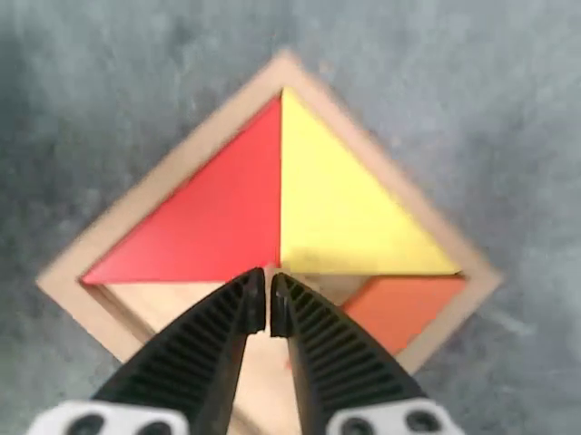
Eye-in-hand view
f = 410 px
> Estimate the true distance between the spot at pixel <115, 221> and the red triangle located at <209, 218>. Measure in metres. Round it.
0.03
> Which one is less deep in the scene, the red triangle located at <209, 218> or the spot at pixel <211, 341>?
spot at pixel <211, 341>
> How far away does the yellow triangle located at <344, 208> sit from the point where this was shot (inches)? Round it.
6
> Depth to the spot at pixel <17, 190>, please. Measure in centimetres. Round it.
15
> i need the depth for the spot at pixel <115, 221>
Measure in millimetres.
146
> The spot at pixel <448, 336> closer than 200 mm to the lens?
Yes.
